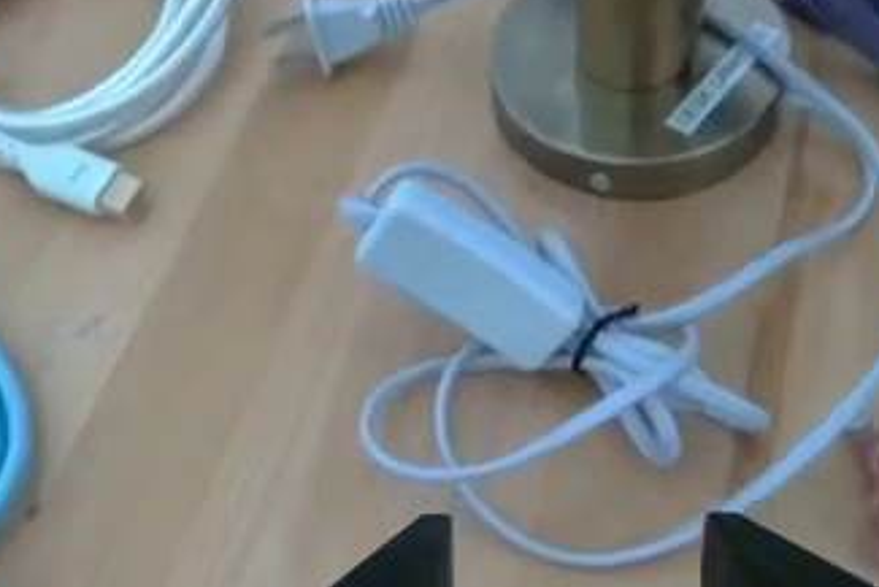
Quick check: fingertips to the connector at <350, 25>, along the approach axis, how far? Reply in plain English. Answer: Moving straight along its axis, the tool tip reaches the level of the connector at <350, 25> after 233 mm.
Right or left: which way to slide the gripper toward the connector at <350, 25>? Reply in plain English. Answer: With respect to the fingers, the connector at <350, 25> is located on the left.
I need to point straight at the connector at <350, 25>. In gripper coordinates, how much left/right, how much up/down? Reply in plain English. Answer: Aligning the claw with the connector at <350, 25> in the gripper's frame takes 60 mm left and 71 mm up.
